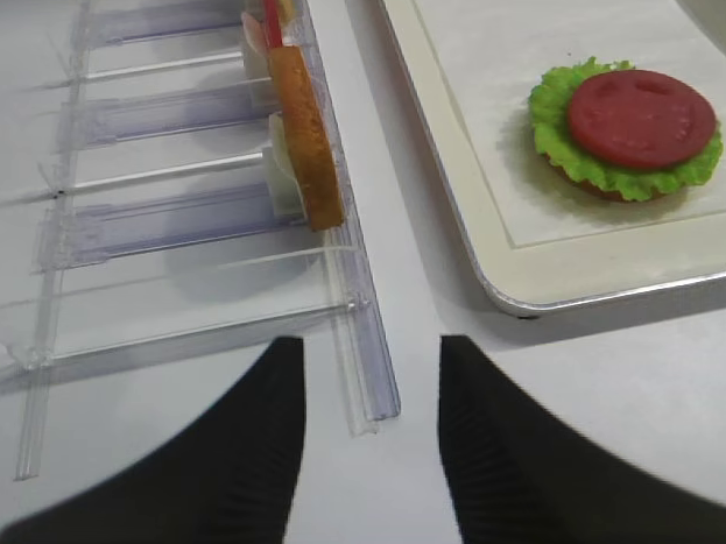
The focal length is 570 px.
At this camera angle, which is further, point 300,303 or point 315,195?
point 300,303

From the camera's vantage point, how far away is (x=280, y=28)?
341mm

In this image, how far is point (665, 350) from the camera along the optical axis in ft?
0.970

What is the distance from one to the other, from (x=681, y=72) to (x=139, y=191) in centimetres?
38.1

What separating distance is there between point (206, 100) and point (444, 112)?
0.169 meters

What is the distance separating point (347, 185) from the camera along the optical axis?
358 mm

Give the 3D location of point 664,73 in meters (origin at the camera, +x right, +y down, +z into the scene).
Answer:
(0.214, -0.140, 0.400)

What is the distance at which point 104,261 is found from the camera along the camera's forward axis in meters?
0.337

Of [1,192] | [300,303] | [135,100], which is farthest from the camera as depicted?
[135,100]

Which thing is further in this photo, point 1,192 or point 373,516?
point 1,192

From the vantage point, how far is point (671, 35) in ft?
1.381

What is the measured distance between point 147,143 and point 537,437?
367mm

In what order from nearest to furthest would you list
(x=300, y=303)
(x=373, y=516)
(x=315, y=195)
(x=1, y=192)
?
(x=373, y=516) < (x=315, y=195) < (x=300, y=303) < (x=1, y=192)

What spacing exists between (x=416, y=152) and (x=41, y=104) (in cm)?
27.1

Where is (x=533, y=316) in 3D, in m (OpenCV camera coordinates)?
(0.089, 0.023, 0.301)

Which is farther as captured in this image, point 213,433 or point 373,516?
point 373,516

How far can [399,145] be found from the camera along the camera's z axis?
0.377m

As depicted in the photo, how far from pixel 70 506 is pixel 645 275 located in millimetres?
317

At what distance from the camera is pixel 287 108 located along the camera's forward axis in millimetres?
267

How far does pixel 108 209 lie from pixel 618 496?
0.353 m

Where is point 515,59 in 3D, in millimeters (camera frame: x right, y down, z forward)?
(112, -156, 413)

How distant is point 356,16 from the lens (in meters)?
0.449

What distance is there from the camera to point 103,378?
0.301 m
